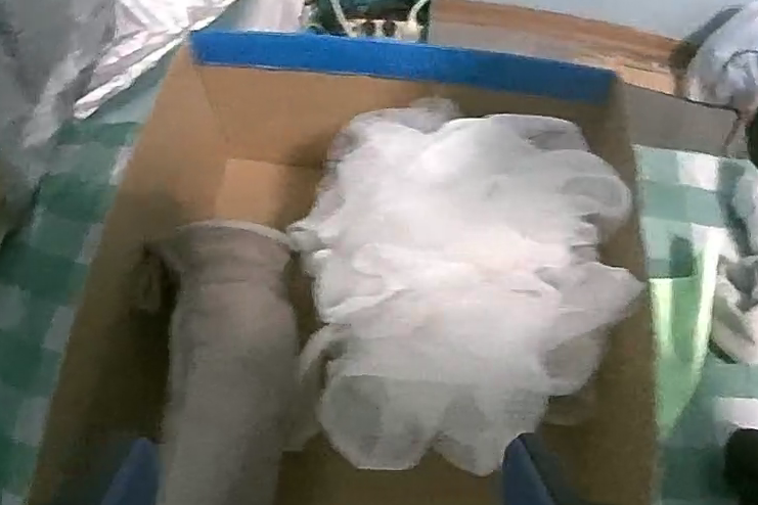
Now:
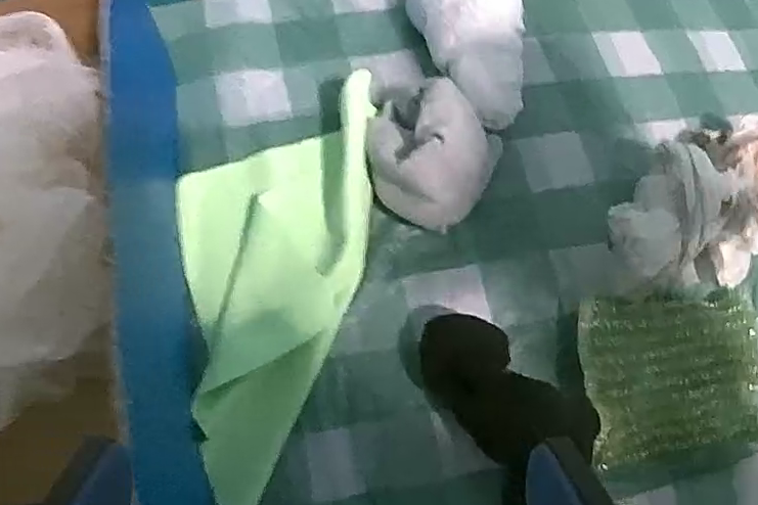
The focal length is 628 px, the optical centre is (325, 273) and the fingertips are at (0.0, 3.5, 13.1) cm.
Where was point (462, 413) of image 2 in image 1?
[747, 503]
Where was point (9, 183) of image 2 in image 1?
[570, 251]
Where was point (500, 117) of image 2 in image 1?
out of view
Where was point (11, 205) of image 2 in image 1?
[581, 270]
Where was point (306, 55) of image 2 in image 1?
[657, 211]
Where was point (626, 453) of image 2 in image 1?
out of view
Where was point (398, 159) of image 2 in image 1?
[740, 311]
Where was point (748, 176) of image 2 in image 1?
out of view
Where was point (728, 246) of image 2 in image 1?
out of view
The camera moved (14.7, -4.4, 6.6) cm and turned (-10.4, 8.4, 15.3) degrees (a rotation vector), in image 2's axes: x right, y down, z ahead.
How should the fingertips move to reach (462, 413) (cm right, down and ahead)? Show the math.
In image 1: (747, 503)
Lens distortion: too large to triangulate
Depth by eye ≈ 23.9 cm
Right of the camera ≈ 5.4 cm
Down from the camera ≈ 5.5 cm
From the fingertips = (right, down, depth) - fingertips = (5.4, 5.5, 23.9) - (0.0, 3.5, 13.1) = (5.4, 2.0, 10.8) cm
If I closed now, would that point be between the fingertips? no
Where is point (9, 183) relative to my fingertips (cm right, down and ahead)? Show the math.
In image 1: (570, 251)
Lens distortion: too large to triangulate
Depth by eye ≈ 16.9 cm
Right of the camera ≈ -9.4 cm
Down from the camera ≈ -2.7 cm
From the fingertips = (right, down, depth) - fingertips = (-9.4, -2.7, 16.9) - (0.0, 3.5, 13.1) = (-9.4, -6.2, 3.8) cm
If I closed now, would that point be between the fingertips? no
